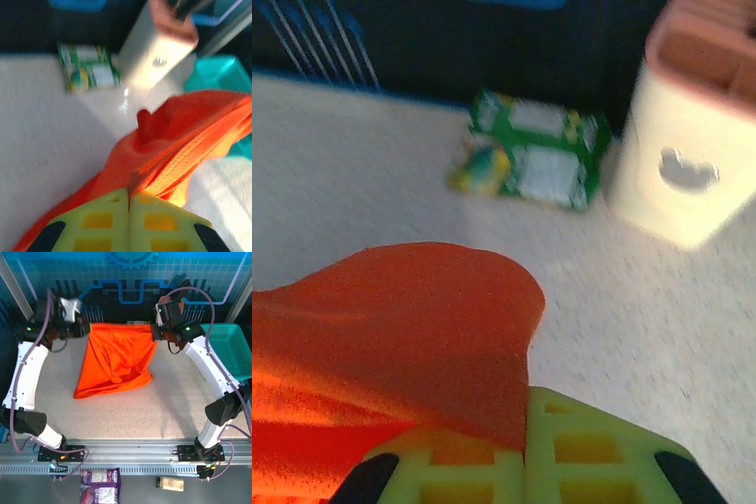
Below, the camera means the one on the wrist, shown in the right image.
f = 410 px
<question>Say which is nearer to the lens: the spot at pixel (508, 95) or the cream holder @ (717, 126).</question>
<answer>the cream holder @ (717, 126)</answer>
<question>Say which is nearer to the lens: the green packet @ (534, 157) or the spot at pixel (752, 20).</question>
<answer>the spot at pixel (752, 20)</answer>
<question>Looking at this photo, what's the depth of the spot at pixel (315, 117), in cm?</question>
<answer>about 52.9 centimetres</answer>
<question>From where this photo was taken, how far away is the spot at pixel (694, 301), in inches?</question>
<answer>about 16.2 inches</answer>
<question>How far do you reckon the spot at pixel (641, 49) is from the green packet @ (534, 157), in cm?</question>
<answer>about 15.2 centimetres</answer>
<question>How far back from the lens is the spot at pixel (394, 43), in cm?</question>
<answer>about 47.7 centimetres</answer>
